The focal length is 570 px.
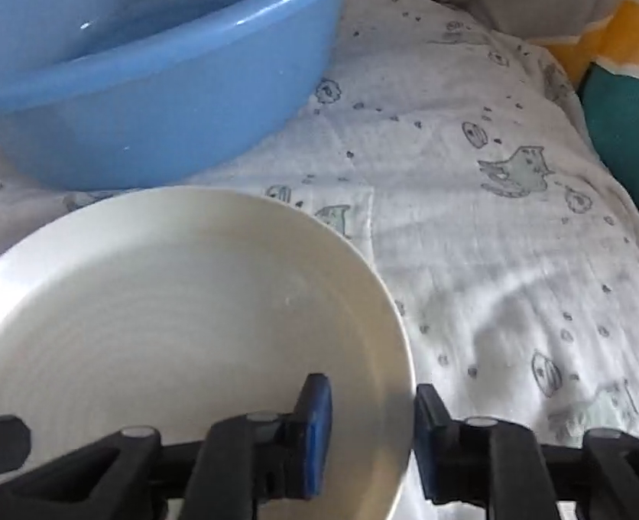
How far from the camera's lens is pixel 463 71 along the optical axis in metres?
0.30

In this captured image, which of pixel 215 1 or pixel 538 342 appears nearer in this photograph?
pixel 538 342

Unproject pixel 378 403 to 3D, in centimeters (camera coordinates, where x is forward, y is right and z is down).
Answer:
(15.0, 1.6, 3.9)

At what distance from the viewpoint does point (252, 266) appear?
19.4 cm

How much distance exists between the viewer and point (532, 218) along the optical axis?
9.00 inches

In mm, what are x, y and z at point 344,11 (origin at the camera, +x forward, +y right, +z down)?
(354, 14, -165)

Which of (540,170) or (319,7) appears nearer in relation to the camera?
(319,7)

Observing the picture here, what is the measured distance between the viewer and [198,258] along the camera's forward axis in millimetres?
201

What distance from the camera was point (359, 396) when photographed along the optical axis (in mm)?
155

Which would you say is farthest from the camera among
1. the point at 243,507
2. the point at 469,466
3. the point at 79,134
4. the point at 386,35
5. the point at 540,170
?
the point at 386,35

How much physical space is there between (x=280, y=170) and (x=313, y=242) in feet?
0.27

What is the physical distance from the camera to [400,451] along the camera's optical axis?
5.34 inches

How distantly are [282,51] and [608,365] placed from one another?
6.94 inches

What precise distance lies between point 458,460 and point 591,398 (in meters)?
0.10

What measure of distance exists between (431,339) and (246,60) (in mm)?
127

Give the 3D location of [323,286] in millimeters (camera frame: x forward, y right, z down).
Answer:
(180, 1, 8)

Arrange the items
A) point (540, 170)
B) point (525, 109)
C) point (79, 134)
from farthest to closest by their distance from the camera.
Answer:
point (525, 109) → point (540, 170) → point (79, 134)

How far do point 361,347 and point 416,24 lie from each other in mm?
258

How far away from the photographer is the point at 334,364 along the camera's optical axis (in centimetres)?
16.5

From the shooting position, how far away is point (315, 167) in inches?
10.14

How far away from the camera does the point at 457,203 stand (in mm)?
236

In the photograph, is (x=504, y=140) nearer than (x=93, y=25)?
Yes

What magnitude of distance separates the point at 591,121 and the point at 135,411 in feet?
0.98
